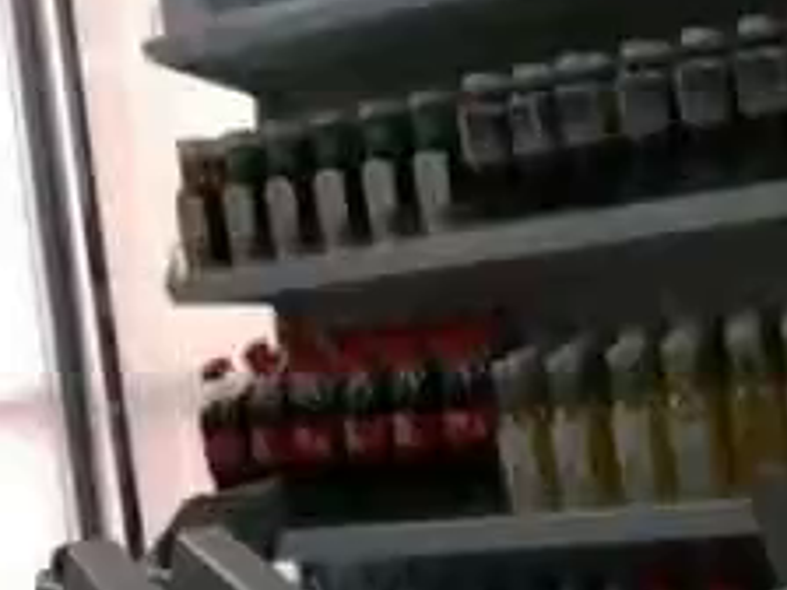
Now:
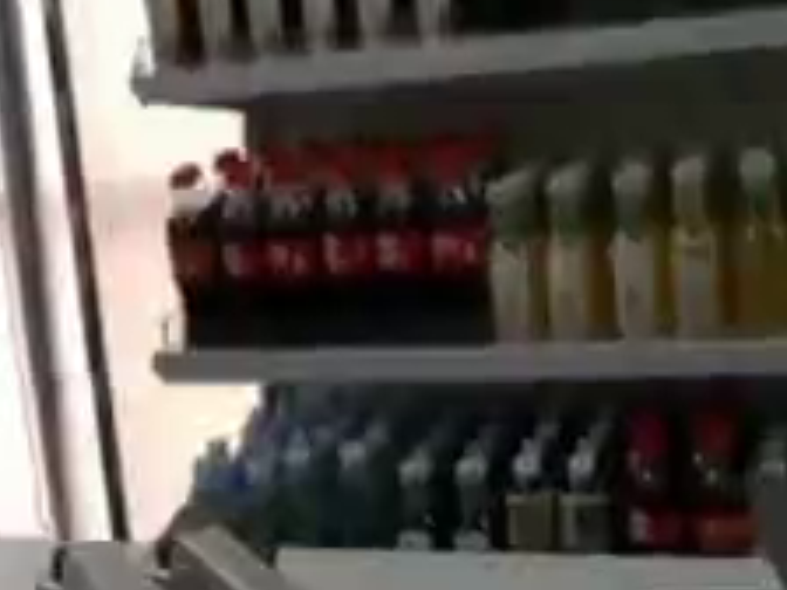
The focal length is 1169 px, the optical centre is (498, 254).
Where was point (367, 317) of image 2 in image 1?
[388, 494]
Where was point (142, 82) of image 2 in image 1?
[175, 284]
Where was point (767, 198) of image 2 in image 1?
[754, 361]
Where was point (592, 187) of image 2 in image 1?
[588, 360]
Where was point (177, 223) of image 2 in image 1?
[209, 413]
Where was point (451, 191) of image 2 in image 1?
[458, 370]
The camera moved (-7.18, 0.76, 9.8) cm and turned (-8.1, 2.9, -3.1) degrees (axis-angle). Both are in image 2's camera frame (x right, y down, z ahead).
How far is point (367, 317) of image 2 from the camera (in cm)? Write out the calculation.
In image 1: (388, 494)
Lens distortion: small
Corrected for the turn = (388, 494) rotated by (8.1, -2.9, 3.1) degrees = (322, 319)
Parallax in x = 322 - 367 = -45 px
Pixels from centre = 322 - 498 = -176 px
Depth = (focal length * move right - pixels from centre * move ahead) / parallax = (1169 * (-7.18) - (-176) * 9.8) / (-45) = (-8393.42 - (-1724.8)) / (-45) = -6668.62 / (-45) = 148.2 cm
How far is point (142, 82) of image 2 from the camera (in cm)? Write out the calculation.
In image 1: (175, 284)
Lens distortion: small
Corrected for the turn = (175, 284) rotated by (8.1, -2.9, 3.1) degrees = (111, 98)
Parallax in x = 111 - 142 = -31 px
Pixels from centre = 111 - 498 = -387 px
Depth = (focal length * move right - pixels from centre * move ahead) / parallax = (1169 * (-7.18) - (-387) * 9.8) / (-31) = (-8393.42 - (-3792.6)) / (-31) = -4600.82 / (-31) = 148.4 cm
